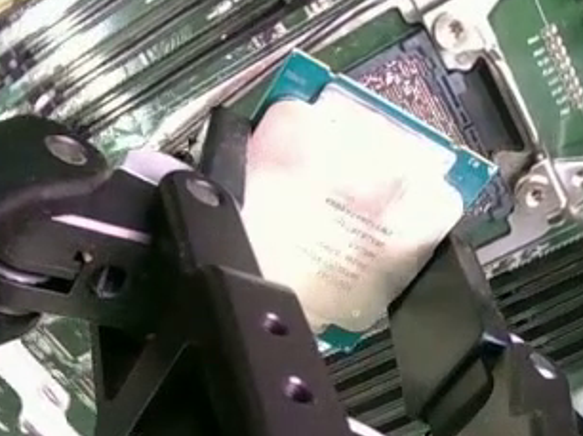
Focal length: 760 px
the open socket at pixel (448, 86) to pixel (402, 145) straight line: 42 mm
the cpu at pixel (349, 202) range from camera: 144 mm
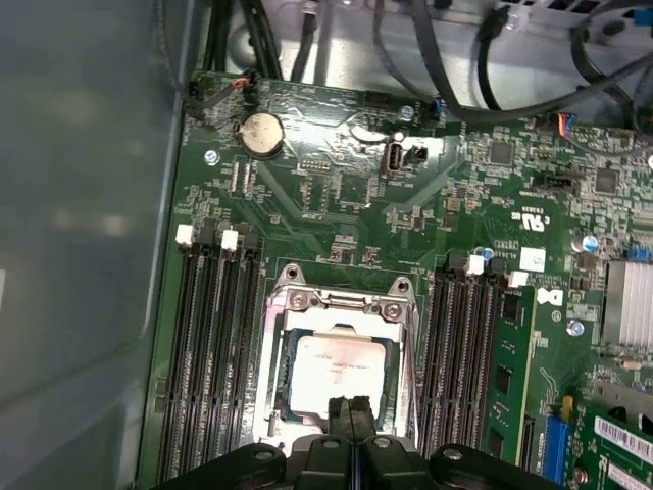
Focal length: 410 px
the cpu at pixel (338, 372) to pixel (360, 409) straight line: 46 mm
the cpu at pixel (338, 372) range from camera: 192 mm
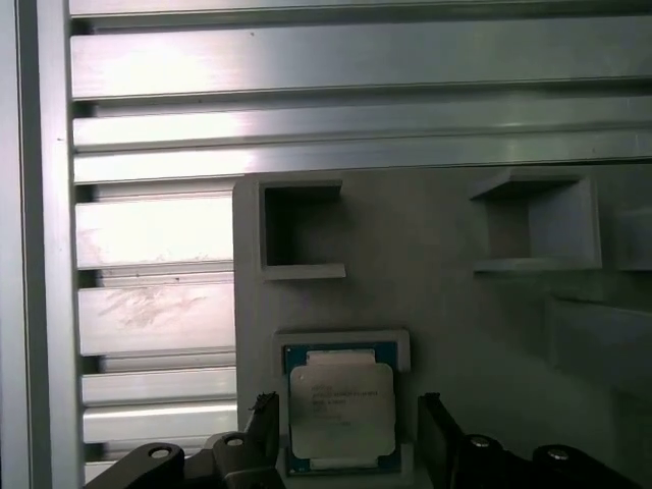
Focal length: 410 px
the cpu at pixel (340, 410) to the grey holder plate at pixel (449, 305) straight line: 67 mm
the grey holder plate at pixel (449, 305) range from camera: 183 mm
